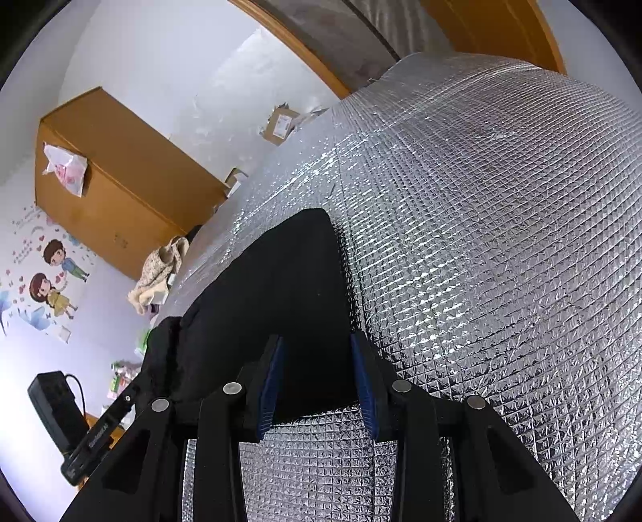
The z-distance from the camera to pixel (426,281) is 12 centimetres.
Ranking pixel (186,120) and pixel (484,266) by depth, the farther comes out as pixel (186,120).
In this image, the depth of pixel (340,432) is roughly 10 centimetres.
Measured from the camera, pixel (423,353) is 10 centimetres away.
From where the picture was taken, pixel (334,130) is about 36 centimetres away.
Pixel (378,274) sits 14 centimetres from the camera.
